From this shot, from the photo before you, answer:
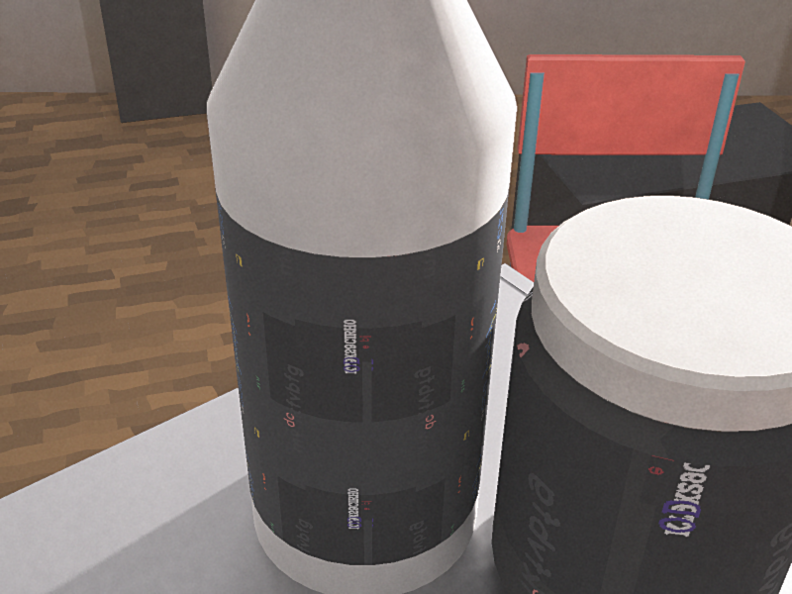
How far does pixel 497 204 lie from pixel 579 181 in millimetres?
2315

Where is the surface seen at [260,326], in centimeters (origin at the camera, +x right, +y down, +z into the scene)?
(-3.1, 0.7, 21.8)

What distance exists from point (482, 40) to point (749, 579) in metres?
0.138

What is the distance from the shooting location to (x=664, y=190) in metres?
2.433

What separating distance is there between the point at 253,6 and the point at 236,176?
0.116 ft

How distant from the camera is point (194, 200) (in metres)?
3.017

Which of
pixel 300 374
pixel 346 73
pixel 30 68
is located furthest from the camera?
pixel 30 68

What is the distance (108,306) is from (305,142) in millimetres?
2505

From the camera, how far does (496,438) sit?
0.316m

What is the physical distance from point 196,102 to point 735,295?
3.432 meters

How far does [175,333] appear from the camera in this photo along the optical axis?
97.81 inches

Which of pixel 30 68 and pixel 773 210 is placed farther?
pixel 30 68

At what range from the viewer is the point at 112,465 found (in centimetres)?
30.4

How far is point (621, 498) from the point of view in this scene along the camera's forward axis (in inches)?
8.19

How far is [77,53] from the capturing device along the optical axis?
3.547 meters

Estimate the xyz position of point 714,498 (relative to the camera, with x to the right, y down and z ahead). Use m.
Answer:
(0.067, 0.043, 0.201)

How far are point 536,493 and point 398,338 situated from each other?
54 millimetres

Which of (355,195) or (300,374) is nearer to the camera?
(355,195)

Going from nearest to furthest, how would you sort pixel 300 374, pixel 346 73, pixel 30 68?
pixel 346 73, pixel 300 374, pixel 30 68

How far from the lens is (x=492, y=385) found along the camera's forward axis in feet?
1.105

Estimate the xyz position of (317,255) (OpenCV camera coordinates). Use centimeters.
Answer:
(-1.6, -0.9, 19.7)

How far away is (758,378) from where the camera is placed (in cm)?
18.7
